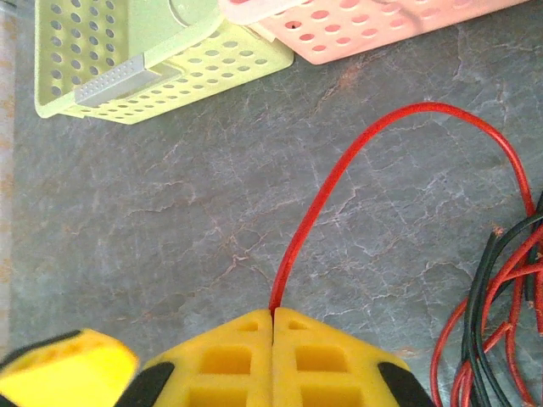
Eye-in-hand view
sensor-to-spot at column 434, row 281 distance - 17.6 cm
Euclidean distance the spot at column 141, row 346 to the spot at column 229, row 75 - 25.8 cm
the spot at column 305, row 152 distance to camera - 22.4 cm
measured depth of the spot at column 229, row 75 - 23.3 cm
depth of the spot at column 13, row 259 - 48.9 cm
foreground pick, the spot at column 113, row 141 vs the spot at column 475, row 208 - the spot at column 475, row 208
the spot at column 141, row 346 distance to camera - 31.2 cm
